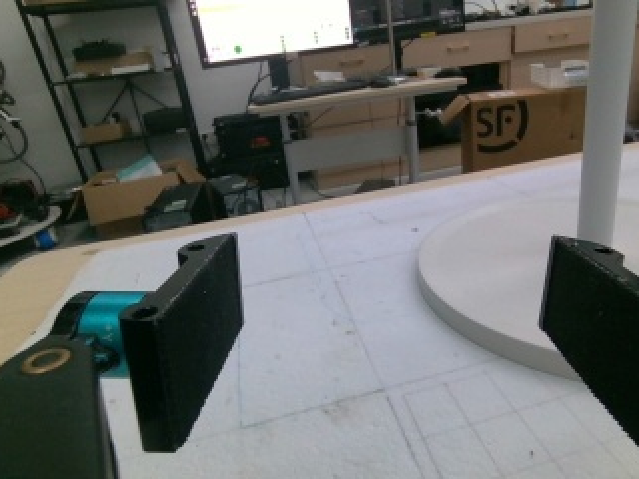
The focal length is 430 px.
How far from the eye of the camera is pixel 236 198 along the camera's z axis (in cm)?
166.2

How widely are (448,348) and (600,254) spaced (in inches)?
5.30

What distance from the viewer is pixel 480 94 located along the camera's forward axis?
179.8cm

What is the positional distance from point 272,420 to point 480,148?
70.14 inches

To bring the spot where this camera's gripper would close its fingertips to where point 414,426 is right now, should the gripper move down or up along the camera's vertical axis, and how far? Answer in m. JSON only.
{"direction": "down", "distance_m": 0.068}

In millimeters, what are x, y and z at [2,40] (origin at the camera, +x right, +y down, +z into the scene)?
(-1747, -1101, 2499)

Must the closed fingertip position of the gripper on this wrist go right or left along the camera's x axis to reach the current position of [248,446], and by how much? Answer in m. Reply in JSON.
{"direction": "left", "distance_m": 0.046}

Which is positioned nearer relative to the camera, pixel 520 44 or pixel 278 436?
pixel 278 436

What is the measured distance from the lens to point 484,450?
15.4 centimetres

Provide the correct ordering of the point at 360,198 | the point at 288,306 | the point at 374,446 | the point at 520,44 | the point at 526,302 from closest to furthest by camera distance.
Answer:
the point at 374,446
the point at 526,302
the point at 288,306
the point at 360,198
the point at 520,44

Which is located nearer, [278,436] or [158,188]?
[278,436]

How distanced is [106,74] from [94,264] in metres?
2.60

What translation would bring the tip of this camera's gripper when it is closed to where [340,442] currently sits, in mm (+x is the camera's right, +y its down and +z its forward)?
(-10, 73, 57)

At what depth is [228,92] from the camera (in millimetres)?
2831

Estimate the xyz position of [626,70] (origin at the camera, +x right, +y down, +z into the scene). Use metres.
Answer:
(0.153, -0.084, 0.204)

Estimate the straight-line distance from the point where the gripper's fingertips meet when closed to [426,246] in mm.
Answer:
185

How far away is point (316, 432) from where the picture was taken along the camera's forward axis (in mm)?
175

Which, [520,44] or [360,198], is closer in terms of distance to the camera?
[360,198]

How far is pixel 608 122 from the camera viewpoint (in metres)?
0.21

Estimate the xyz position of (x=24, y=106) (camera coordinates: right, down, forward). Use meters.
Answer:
(-1.702, -0.771, 2.607)

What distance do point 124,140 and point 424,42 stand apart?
1.87 m

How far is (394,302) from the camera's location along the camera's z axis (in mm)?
254

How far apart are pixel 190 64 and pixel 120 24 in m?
0.44

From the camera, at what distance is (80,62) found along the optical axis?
8.524ft

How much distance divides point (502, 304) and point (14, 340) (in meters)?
0.31

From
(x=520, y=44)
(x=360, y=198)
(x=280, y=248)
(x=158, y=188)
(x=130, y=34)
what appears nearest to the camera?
(x=280, y=248)

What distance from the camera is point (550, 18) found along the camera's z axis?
94.14 inches
